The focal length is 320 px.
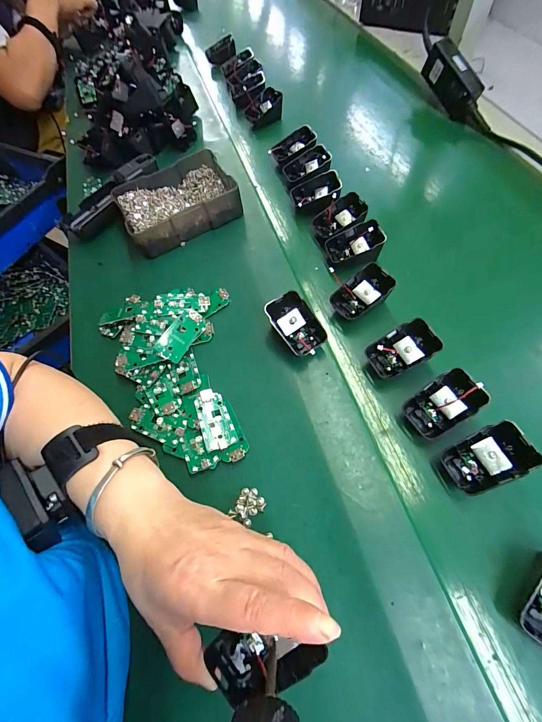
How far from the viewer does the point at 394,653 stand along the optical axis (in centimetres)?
24.3

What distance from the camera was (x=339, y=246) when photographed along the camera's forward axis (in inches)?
16.83

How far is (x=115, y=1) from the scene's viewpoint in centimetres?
81.6

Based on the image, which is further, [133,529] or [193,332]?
[193,332]

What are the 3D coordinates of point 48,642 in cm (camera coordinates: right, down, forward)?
(-13.0, 16.5, 19.1)

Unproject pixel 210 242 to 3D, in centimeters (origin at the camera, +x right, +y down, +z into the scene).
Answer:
(-8.8, -17.5, 47.6)

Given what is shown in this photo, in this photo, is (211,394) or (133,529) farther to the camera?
(211,394)

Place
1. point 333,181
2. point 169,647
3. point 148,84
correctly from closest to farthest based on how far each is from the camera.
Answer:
point 169,647
point 333,181
point 148,84

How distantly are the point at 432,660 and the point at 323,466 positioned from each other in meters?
0.16

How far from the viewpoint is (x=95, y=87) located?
65.1cm

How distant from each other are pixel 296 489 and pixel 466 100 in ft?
2.20

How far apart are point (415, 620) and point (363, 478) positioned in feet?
0.35

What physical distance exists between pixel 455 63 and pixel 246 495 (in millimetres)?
730

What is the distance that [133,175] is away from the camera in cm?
48.6

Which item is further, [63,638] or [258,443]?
[258,443]

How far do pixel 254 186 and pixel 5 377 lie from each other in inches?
16.98

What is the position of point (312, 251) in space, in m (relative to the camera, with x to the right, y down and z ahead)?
(0.057, -0.152, 0.447)

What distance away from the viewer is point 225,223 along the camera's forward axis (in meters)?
0.47

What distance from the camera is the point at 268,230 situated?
1.504ft

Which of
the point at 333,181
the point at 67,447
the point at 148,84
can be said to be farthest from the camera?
the point at 148,84

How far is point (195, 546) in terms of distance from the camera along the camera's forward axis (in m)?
0.19

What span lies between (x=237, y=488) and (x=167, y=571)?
12.9cm

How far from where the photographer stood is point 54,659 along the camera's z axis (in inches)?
7.47
